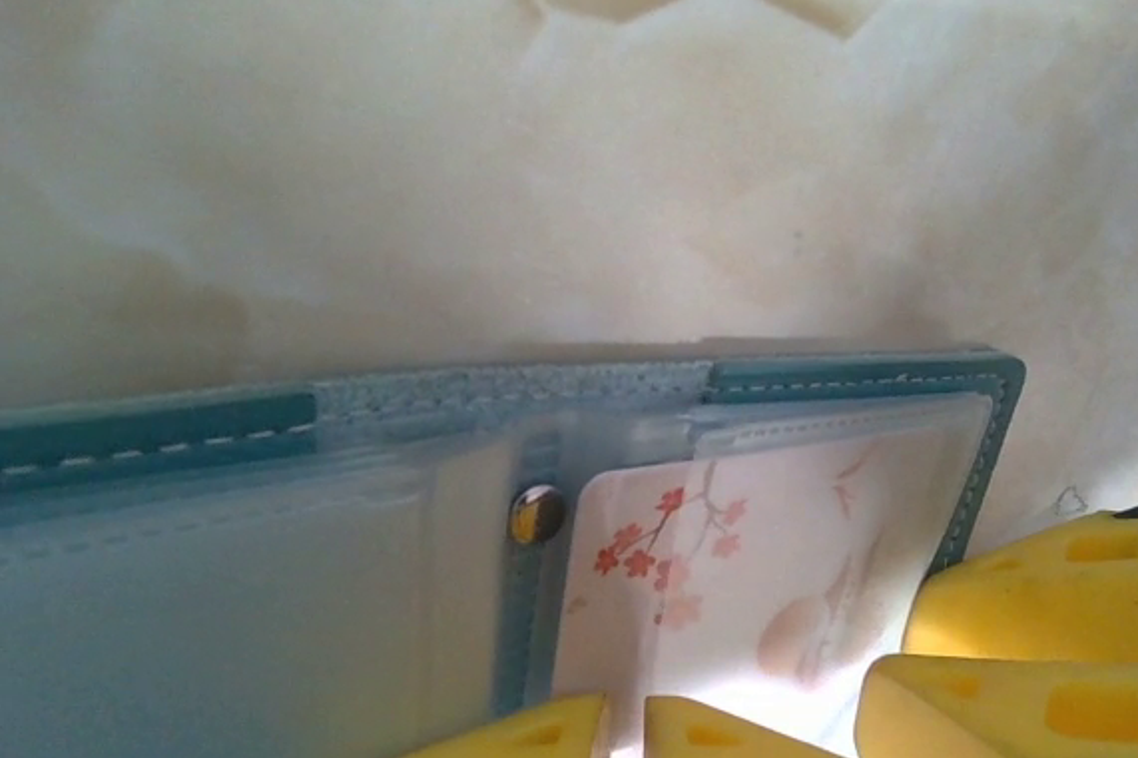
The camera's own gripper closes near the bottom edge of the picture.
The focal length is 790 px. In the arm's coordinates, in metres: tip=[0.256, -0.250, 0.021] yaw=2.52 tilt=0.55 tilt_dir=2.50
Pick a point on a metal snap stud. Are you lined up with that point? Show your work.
Metal snap stud: at (533, 513)
Going straight down, the gripper lands at: (613, 719)
Gap right in the picture ~ -0.009 m
Gap up in the picture ~ 0.031 m
Picture right, in the arm's axes = (cos(yaw), sin(yaw)) = (cos(2.52), sin(2.52)) = (-0.813, 0.582)
Picture up, in the arm's axes = (-sin(yaw), cos(yaw)) = (-0.582, -0.813)
Move = gap right * picture right + gap up * picture up = -0.009 * (-0.813, 0.582) + 0.031 * (-0.582, -0.813) = (-0.011, -0.030) m
New position = tip + move = (0.256, -0.250) + (-0.011, -0.030) = (0.245, -0.280) m
Distance to move = sqrt((-0.011)**2 + (-0.030)**2) = 0.032 m
Lined up (within 0.02 m)? 0.032 >= 0.02, so no
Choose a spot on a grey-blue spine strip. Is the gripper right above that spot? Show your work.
Grey-blue spine strip: at (513, 387)
Going straight down, the gripper lands at: (613, 719)
Gap right in the picture ~ -0.009 m
Gap up in the picture ~ 0.043 m
Picture right, in the arm's axes = (cos(yaw), sin(yaw)) = (cos(2.52), sin(2.52)) = (-0.813, 0.582)
Picture up, in the arm's axes = (-sin(yaw), cos(yaw)) = (-0.582, -0.813)
Move = gap right * picture right + gap up * picture up = -0.009 * (-0.813, 0.582) + 0.043 * (-0.582, -0.813) = (-0.018, -0.040) m
New position = tip + move = (0.256, -0.250) + (-0.018, -0.040) = (0.238, -0.290) m
Distance to move = sqrt((-0.018)**2 + (-0.040)**2) = 0.044 m
Lined up (within 0.02 m)? 0.044 >= 0.02, so no
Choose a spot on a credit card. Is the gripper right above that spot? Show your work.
Credit card: at (760, 561)
Going straight down, the gripper lands at: (613, 719)
Gap right in the picture ~ 0.021 m
Gap up in the picture ~ 0.016 m
Picture right, in the arm's axes = (cos(yaw), sin(yaw)) = (cos(2.52), sin(2.52)) = (-0.813, 0.582)
Picture up, in the arm's axes = (-sin(yaw), cos(yaw)) = (-0.582, -0.813)
Move = gap right * picture right + gap up * picture up = 0.021 * (-0.813, 0.582) + 0.016 * (-0.582, -0.813) = (-0.026, -0.001) m
New position = tip + move = (0.256, -0.250) + (-0.026, -0.001) = (0.230, -0.251) m
Distance to move = sqrt((-0.026)**2 + (-0.001)**2) = 0.026 m
Lined up (within 0.02 m)? 0.026 >= 0.02, so no
